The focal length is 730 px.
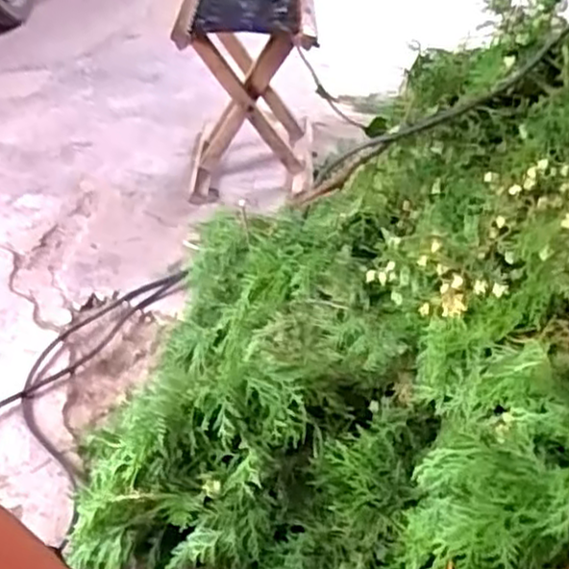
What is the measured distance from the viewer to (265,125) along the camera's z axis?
4.649ft

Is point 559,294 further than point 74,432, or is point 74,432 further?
point 74,432

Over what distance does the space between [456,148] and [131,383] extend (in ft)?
1.791

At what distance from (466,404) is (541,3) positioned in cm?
65.2

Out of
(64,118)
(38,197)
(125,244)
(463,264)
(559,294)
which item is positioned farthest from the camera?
(64,118)

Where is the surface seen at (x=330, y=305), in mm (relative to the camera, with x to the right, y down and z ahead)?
(58, 27, 941)

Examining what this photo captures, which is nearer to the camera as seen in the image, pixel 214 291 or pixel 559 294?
pixel 559 294

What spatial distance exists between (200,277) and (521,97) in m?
0.541

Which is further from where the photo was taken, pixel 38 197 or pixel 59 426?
pixel 38 197

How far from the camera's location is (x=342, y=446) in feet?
2.363

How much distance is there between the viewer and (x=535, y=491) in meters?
0.503

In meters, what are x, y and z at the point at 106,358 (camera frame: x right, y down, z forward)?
(-0.267, 0.111, 1.073)

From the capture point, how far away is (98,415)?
998mm

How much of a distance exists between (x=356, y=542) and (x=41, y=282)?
0.735 meters

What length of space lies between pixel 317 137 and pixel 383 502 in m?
0.996

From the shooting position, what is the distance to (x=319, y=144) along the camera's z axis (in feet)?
5.030

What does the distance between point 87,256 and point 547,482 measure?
93.1cm

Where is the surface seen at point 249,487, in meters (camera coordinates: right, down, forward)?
(-0.033, 0.189, 0.669)

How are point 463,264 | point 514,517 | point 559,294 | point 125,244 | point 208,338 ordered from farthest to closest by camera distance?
point 125,244, point 208,338, point 463,264, point 559,294, point 514,517

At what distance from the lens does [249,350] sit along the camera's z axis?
96.9 centimetres

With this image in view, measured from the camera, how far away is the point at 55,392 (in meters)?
1.009

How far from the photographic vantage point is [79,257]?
125.1 cm

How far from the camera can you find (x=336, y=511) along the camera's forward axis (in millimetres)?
689
